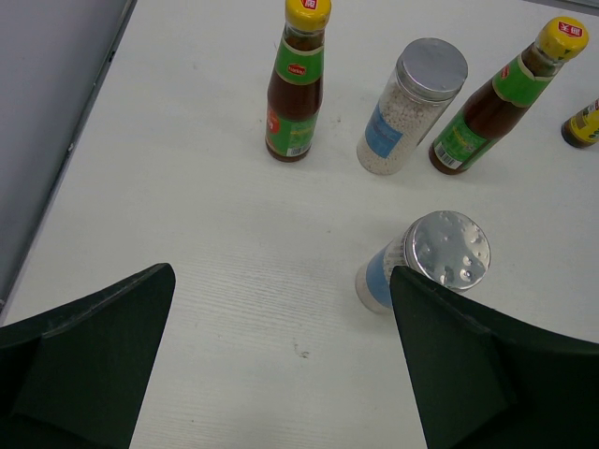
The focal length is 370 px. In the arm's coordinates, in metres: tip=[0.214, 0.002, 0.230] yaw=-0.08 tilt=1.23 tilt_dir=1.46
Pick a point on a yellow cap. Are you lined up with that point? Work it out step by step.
Yellow cap: at (314, 16)
Where the gripper would land if lowered vertically: (267, 324)
Offset right in the image ~ 0.022 m
Offset up in the image ~ 0.182 m
Image right, in the arm's axes = (cos(yaw), sin(yaw)) = (cos(-0.08), sin(-0.08)) = (0.997, -0.080)
Image up, in the arm's axes = (-sin(yaw), cos(yaw)) = (0.080, 0.997)
Move = offset right * image right + offset up * image up = 0.022 * (0.997, -0.080) + 0.182 * (0.080, 0.997) = (0.036, 0.180) m
New position = tip + move = (0.214, 0.002) + (0.036, 0.180) = (0.250, 0.182) m
Distance to move = sqrt(0.036**2 + 0.180**2) = 0.184 m
Lined up (within 0.02 m)? 0.184 >= 0.02, so no
